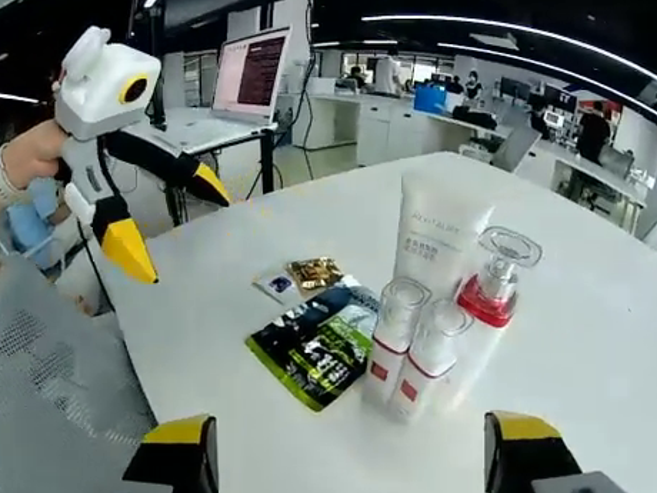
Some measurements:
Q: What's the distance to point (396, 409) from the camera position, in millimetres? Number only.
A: 210
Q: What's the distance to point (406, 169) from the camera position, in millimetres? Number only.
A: 832
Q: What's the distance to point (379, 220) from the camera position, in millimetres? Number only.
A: 536
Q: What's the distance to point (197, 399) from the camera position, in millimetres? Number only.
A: 233
